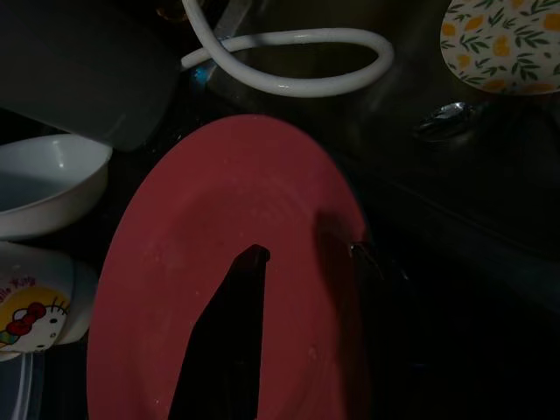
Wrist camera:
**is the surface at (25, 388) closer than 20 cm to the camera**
No.

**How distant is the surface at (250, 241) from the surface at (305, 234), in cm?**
4.1 cm.

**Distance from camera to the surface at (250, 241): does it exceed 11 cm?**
Yes.

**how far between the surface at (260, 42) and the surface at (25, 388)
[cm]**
36.1 cm.

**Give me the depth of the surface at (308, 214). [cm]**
14.2 cm.

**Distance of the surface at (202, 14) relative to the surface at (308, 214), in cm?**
16.9 cm.

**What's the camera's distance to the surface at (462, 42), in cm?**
36.9 cm.

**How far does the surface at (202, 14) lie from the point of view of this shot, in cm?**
23.3 cm.

